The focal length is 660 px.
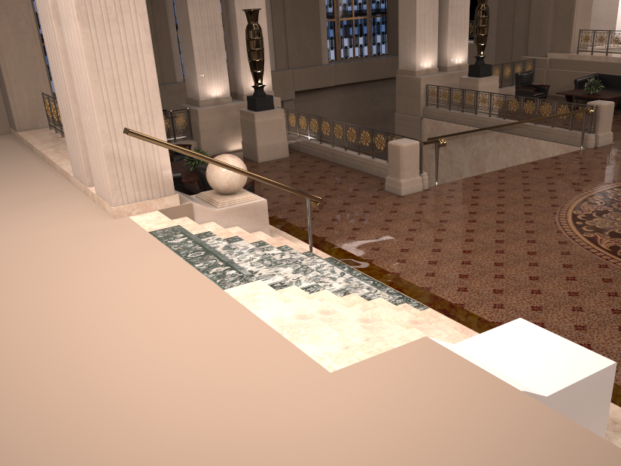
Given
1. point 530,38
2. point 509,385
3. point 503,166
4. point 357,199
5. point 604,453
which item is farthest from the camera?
point 530,38

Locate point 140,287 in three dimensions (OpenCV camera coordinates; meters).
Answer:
(-1.39, 0.45, 5.43)

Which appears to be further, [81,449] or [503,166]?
[503,166]

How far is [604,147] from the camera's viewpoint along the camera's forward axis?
13.0 m

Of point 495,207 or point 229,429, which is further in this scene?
point 495,207

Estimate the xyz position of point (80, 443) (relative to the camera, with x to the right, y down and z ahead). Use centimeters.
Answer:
(-123, 112, 348)

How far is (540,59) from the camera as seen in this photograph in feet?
62.9

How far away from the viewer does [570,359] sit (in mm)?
4256

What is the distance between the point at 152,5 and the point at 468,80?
31.1 feet

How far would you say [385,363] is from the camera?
406 cm

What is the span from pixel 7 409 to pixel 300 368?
68.4 inches

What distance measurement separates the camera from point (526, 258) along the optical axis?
26.3 feet

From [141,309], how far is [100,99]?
109 inches

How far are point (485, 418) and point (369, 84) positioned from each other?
22347 millimetres

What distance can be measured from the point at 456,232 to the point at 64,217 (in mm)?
4961

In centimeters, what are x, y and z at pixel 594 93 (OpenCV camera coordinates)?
(685, -334, 1629)

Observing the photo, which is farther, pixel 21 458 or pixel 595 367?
pixel 595 367

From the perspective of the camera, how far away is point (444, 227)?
9228 mm

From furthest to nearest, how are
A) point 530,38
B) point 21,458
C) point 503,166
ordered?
point 530,38
point 503,166
point 21,458

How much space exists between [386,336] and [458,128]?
11888 millimetres

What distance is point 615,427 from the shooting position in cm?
459

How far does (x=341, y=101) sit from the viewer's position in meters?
24.4

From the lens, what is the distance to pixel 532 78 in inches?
701
